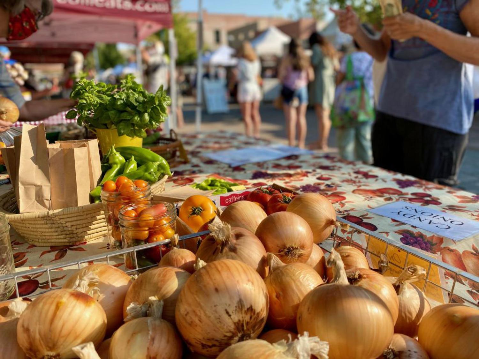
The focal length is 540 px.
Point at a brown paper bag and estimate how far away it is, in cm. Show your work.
Pixel: (33, 170)
Edge pixels: (31, 125), (34, 211)
Size in pixels = sqrt((34 - 31)^2 + (211 - 125)^2) = 86 px
True size: about 18.8 cm
Depth = focal length * true size / size in pixels = 540 * 18.8 / 86 = 118.0 cm
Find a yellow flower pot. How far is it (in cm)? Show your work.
Pixel: (115, 139)
Edge pixels: (96, 136), (142, 142)
Size in pixels = sqrt((142 - 96)^2 + (142 - 136)^2) = 46 px
True size: about 12.9 cm
Depth = focal length * true size / size in pixels = 540 * 12.9 / 46 = 151.4 cm
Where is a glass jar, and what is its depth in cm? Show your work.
Pixel: (117, 205)
Edge pixels: (110, 247), (135, 187)
Size in pixels = sqrt((135 - 110)^2 + (247 - 187)^2) = 65 px
True size: about 14.1 cm
Depth = focal length * true size / size in pixels = 540 * 14.1 / 65 = 117.1 cm
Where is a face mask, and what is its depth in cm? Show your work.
Pixel: (22, 25)
Edge pixels: (8, 40), (33, 13)
Size in pixels = sqrt((33 - 8)^2 + (40 - 13)^2) = 37 px
True size: about 12.0 cm
Depth = focal length * true size / size in pixels = 540 * 12.0 / 37 = 175.1 cm
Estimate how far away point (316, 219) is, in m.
1.053
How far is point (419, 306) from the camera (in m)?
0.892
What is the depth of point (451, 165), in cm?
174.4
